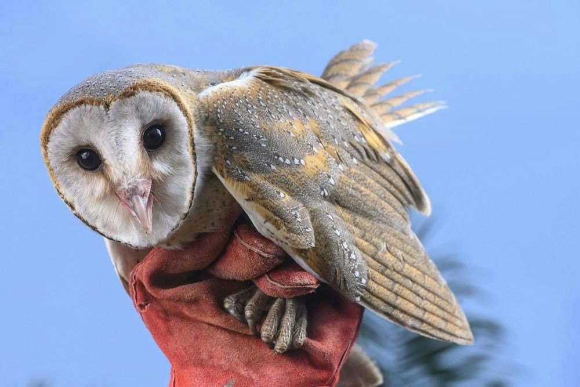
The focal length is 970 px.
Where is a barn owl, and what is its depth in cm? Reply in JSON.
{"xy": [261, 168], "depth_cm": 53.7}
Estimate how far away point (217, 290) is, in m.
0.580
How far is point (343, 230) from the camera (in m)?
0.559
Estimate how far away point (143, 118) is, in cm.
49.5
